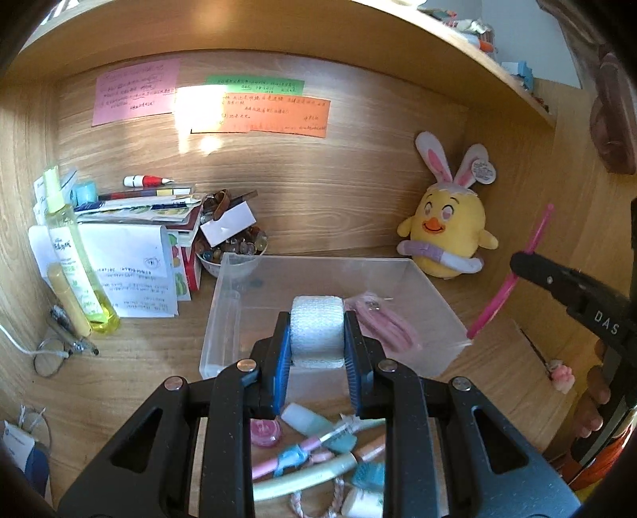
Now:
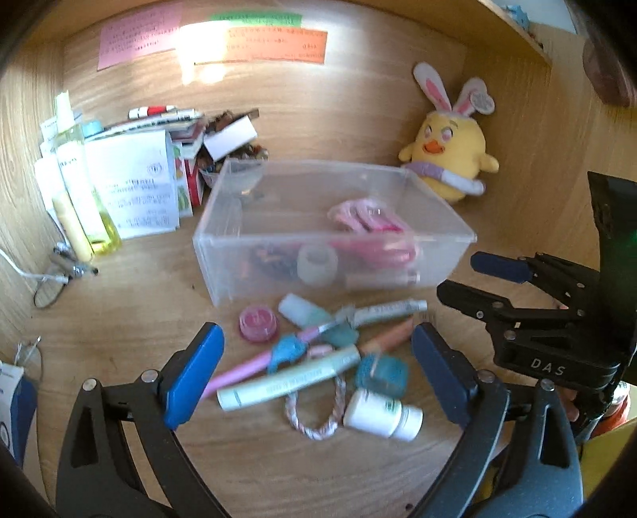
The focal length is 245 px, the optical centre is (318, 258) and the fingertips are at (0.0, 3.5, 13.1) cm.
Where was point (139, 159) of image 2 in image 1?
[135, 250]
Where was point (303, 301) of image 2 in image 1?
[304, 409]
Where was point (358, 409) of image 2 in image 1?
[355, 506]
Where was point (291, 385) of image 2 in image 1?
[295, 487]
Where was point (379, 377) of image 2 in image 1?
[373, 482]
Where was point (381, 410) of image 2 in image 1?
[374, 505]
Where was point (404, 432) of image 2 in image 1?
out of view
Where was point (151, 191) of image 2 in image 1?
[148, 280]
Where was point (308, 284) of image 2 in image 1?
[309, 389]
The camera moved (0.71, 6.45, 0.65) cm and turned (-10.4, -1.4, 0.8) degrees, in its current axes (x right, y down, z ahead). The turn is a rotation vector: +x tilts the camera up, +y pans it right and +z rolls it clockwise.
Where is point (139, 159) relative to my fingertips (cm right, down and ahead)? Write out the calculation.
In image 1: (135, 250)
Lens distortion: too large to triangulate
Depth by eye ≈ 19.7 cm
Right of the camera ≈ -19.4 cm
Down from the camera ≈ -10.8 cm
From the fingertips = (right, down, depth) − fingertips = (-19.4, -10.8, 19.7) − (0.0, 3.5, 13.1) = (-19.4, -14.3, 6.6) cm
If I closed now, would that point be between the fingertips? no
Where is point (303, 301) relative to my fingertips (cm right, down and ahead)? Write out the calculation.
In image 1: (304, 409)
Lens distortion: too large to triangulate
Depth by eye ≈ 20.9 cm
Right of the camera = (x − centre x) × depth / focal length = (303 − 318) × 20.9 / 245 = -1.3 cm
Down from the camera = (y − centre y) × depth / focal length = (301 − 258) × 20.9 / 245 = 3.7 cm
From the fingertips = (right, down, depth) − fingertips = (-1.3, 3.7, 20.9) − (0.0, 3.5, 13.1) = (-1.3, 0.2, 7.8) cm
If I closed now, would that point be between the fingertips? no
